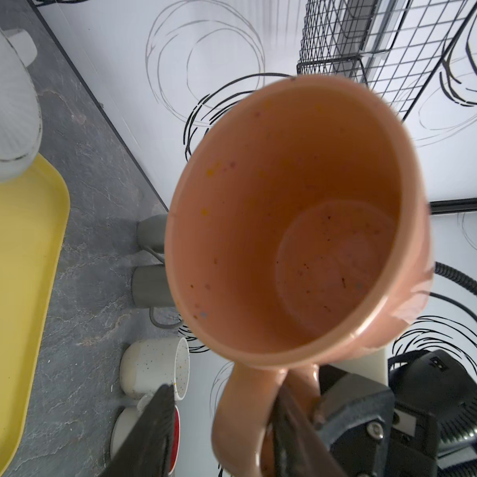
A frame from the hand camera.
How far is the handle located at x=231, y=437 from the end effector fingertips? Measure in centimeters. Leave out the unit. 1.3
